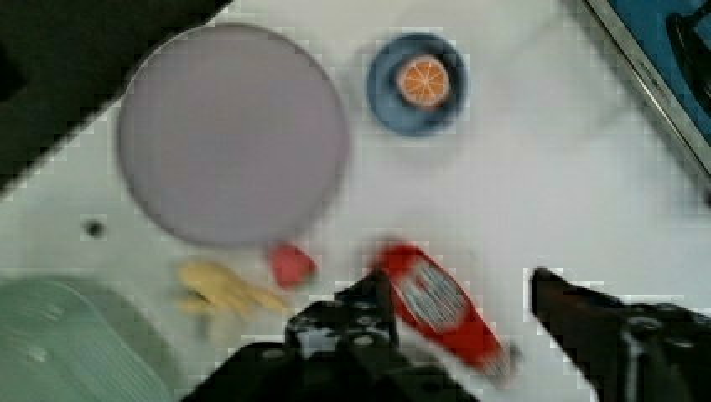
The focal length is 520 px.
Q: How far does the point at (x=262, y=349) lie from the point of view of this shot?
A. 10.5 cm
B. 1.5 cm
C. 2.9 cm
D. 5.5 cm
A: A.
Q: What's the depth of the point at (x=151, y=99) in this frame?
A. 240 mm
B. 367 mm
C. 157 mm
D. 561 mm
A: D.
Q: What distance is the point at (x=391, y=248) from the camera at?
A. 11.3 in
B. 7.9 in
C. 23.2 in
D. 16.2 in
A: C.
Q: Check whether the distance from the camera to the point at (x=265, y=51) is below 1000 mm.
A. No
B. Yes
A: B.
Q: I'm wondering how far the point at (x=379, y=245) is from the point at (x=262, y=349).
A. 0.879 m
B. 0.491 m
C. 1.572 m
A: B.
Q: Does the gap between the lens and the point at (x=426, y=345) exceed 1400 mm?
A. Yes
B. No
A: B.
